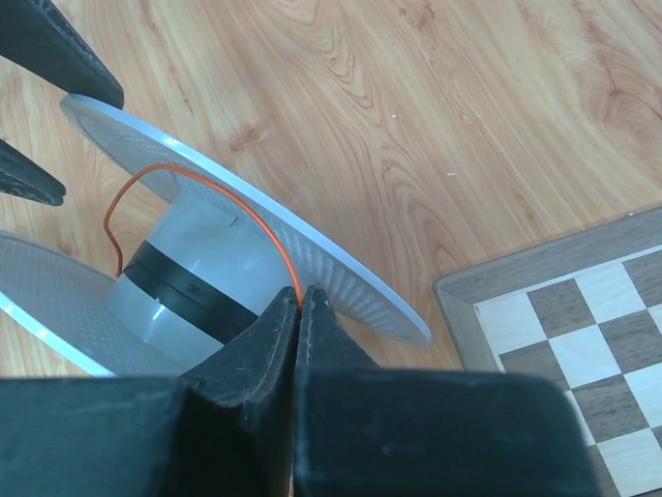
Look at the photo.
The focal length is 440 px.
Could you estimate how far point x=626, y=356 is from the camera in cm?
Approx. 26.1 centimetres.

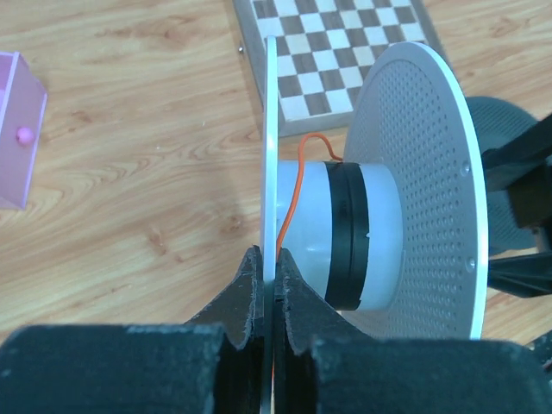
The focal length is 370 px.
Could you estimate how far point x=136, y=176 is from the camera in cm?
Approx. 43.9 centimetres.

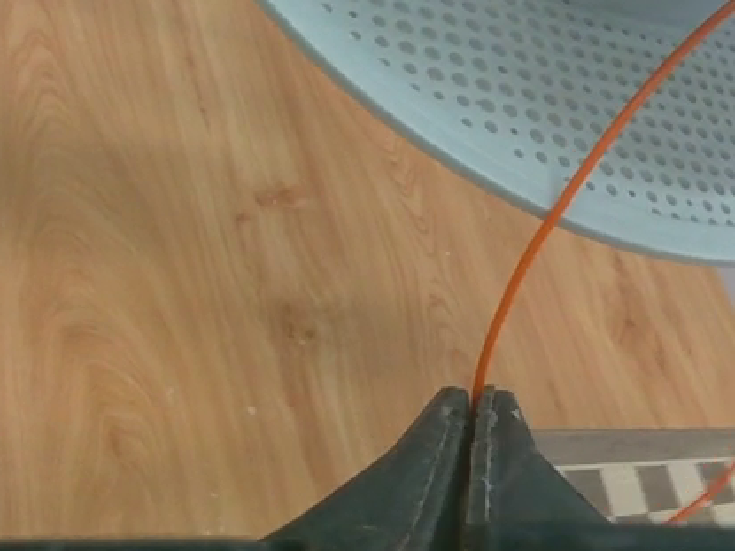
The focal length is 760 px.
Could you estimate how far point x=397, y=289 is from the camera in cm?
Approx. 47.6 centimetres.

